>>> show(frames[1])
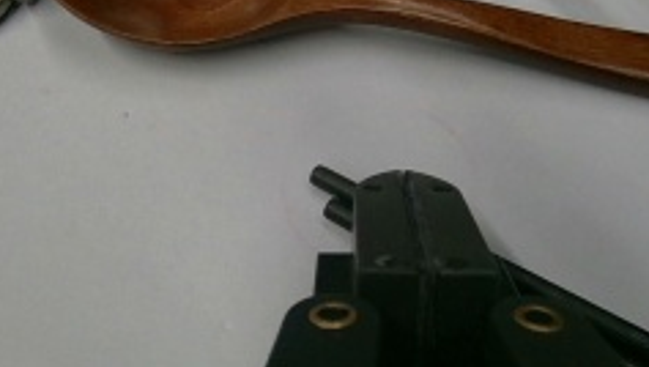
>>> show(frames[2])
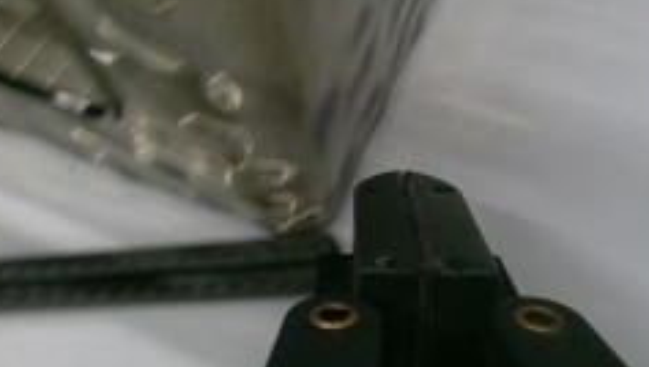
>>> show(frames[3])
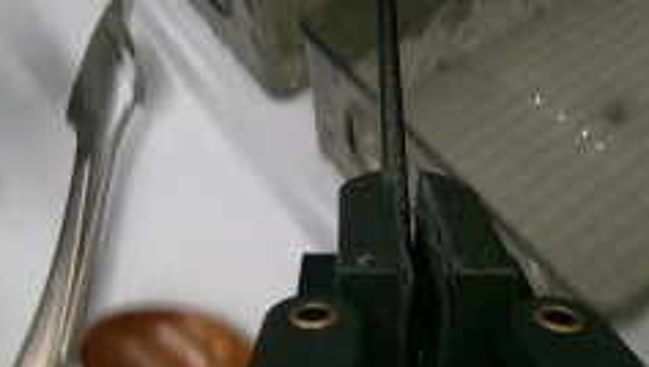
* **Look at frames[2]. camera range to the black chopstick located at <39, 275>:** 12.6 cm
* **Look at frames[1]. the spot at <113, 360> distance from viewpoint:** 10.9 cm
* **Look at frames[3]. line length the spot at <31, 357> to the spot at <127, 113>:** 12.5 cm
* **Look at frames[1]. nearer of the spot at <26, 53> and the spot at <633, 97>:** the spot at <633, 97>
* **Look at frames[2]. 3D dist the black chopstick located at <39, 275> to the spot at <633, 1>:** 15.6 cm
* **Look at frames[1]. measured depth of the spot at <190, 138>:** 13.0 cm
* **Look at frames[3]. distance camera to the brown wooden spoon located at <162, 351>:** 21.9 cm
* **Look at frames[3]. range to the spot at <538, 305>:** 7.2 cm
